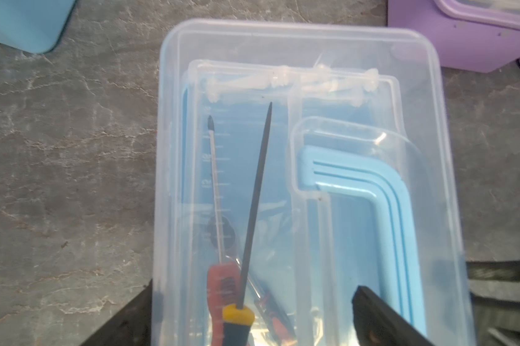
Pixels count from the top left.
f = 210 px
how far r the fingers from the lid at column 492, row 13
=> Roughly 29.2 centimetres
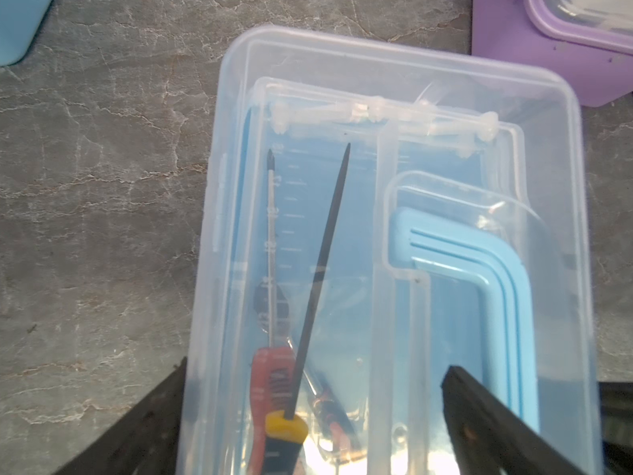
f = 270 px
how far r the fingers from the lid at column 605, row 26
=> Roughly 27.3 centimetres
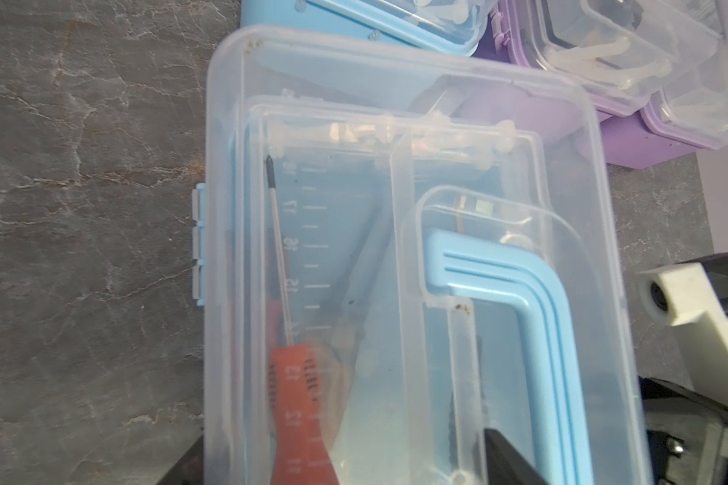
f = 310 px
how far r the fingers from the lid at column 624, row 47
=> Roughly 32.0 centimetres
